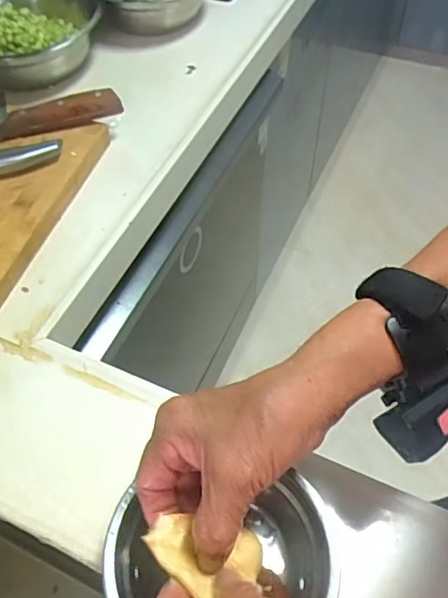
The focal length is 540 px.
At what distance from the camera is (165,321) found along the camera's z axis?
1.386 m

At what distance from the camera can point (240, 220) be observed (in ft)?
4.921

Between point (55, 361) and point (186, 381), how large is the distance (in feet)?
3.105

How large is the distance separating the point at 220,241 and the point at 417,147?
0.750 m

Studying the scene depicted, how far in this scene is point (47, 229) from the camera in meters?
0.502

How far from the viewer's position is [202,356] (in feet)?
4.614

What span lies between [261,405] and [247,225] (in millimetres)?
1280

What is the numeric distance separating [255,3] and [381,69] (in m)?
1.210

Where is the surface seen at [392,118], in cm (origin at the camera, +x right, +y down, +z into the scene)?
(53.4, -57.3, 174.8)

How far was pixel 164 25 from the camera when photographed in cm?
71.8

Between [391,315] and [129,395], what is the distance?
0.220 meters

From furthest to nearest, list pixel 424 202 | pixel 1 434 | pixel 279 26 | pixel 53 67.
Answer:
pixel 424 202 > pixel 279 26 > pixel 53 67 > pixel 1 434

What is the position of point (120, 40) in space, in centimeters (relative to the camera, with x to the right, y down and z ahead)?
(-14.2, -35.2, 73.4)

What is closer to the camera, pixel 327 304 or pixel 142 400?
pixel 142 400

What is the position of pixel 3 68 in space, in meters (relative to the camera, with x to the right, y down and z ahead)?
(-0.258, -0.269, 0.622)

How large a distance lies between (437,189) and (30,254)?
4.883 feet

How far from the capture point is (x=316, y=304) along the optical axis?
55.43 inches

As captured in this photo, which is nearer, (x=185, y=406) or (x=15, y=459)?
(x=185, y=406)

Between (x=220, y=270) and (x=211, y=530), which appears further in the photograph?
(x=220, y=270)

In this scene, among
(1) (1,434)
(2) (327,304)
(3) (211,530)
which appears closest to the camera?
(3) (211,530)

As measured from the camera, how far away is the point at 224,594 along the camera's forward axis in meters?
0.250

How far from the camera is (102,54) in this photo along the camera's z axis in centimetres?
68.3

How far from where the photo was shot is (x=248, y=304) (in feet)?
5.045
